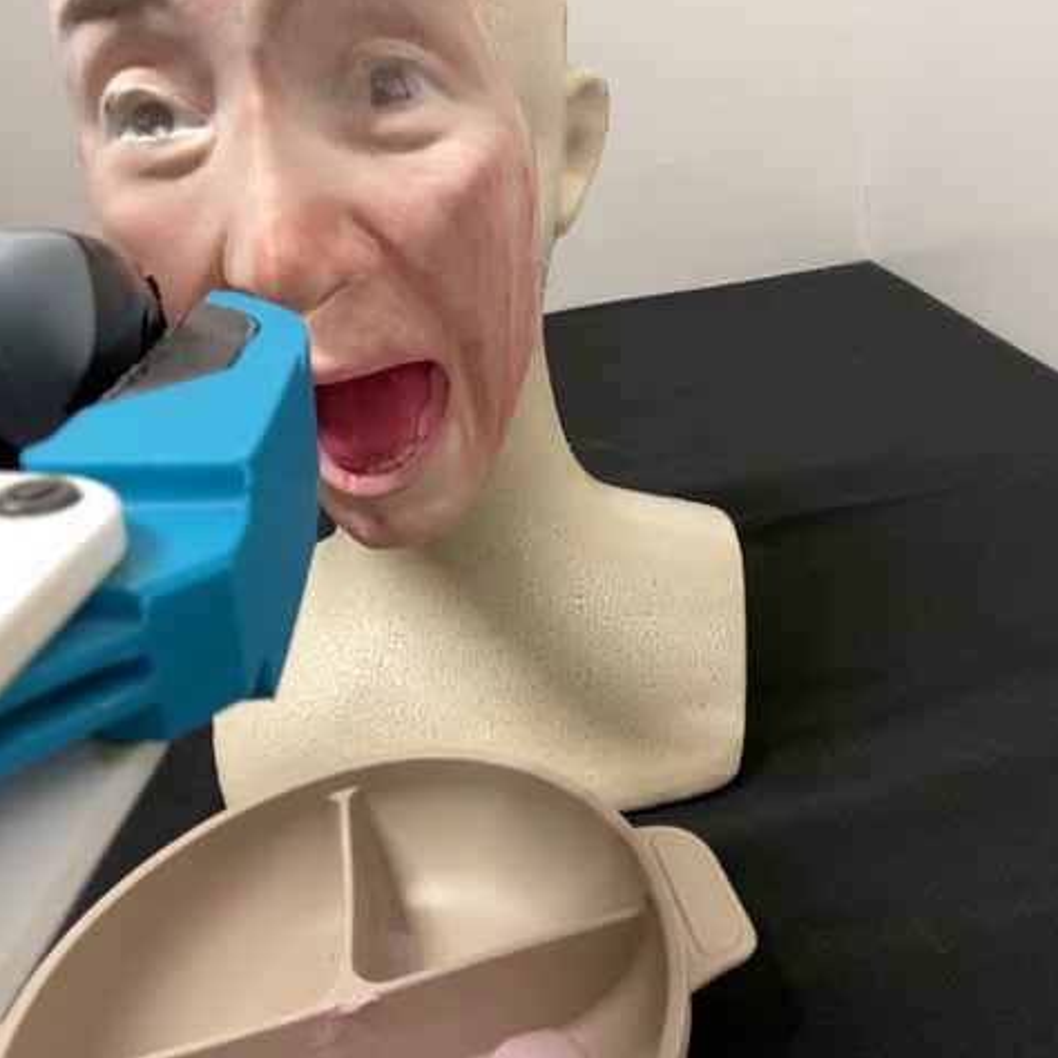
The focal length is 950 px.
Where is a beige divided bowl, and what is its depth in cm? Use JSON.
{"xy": [411, 909], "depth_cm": 30.9}
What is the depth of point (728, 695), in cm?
34.8
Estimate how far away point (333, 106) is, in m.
0.222
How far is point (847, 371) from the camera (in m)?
0.689
